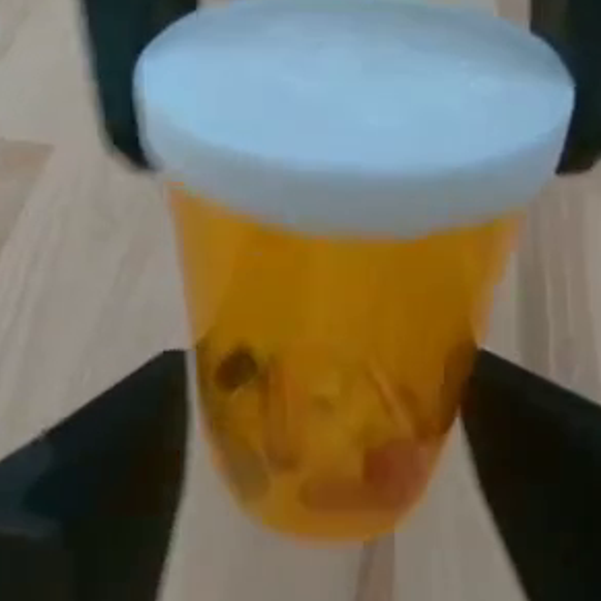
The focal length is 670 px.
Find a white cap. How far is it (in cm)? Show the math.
Position in the image: (356, 112)
Edges: (138, 101), (567, 123)
Apparent size = sqrt((567 - 138)**2 + (123 - 101)**2) = 430 px
True size ~ 4.4 cm
Depth = focal length * true size / apparent size = 670 * 4.4 / 430 = 6.9 cm
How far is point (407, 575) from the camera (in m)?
0.179
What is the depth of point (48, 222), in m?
0.257
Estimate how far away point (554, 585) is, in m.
0.079
